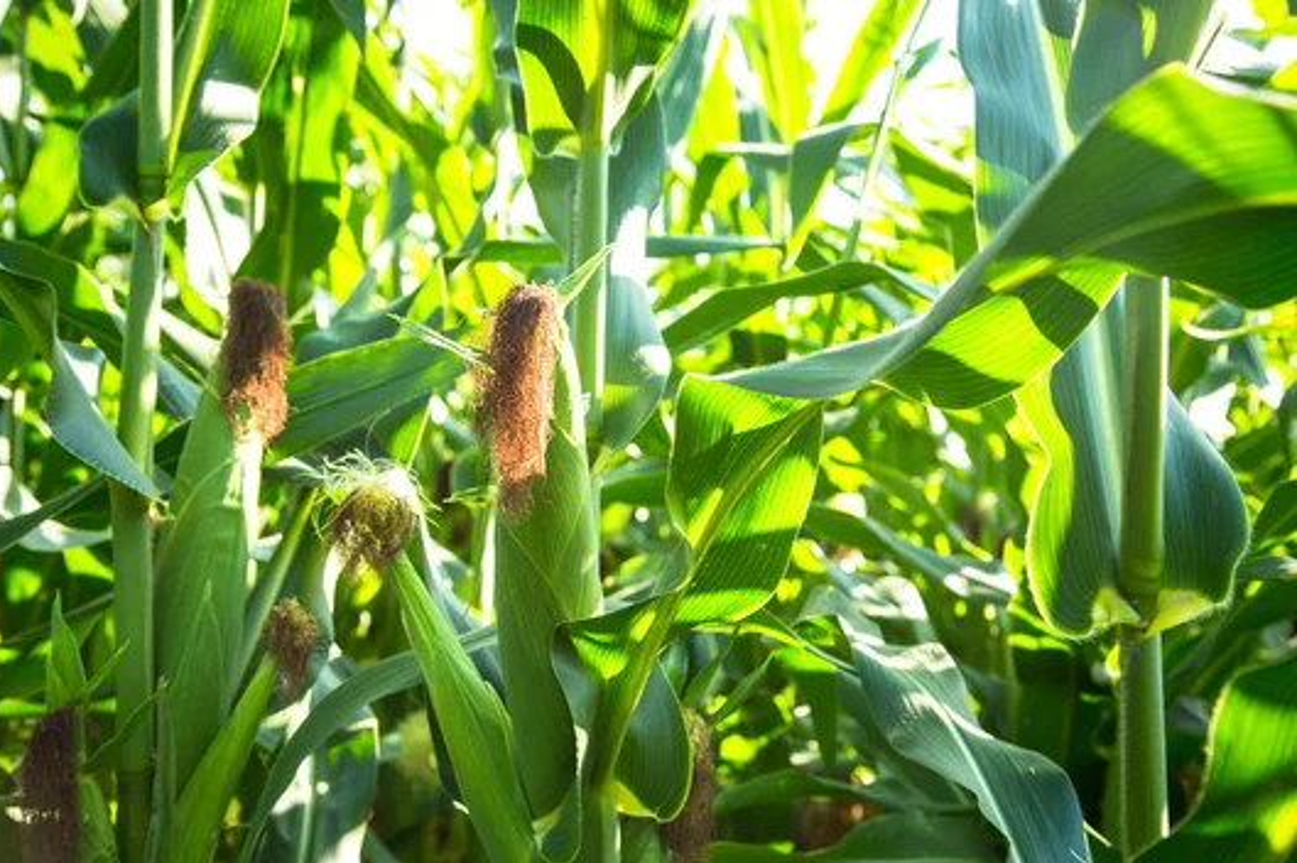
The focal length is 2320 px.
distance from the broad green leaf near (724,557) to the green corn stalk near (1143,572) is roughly 20 cm
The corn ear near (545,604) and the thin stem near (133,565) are 24 cm apart.
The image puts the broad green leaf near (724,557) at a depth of 112 cm.
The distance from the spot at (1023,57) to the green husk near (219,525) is 49 cm.
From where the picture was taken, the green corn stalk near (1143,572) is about 109 cm away.
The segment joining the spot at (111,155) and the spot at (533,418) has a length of 30 cm.
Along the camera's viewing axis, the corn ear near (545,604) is 113 cm out.
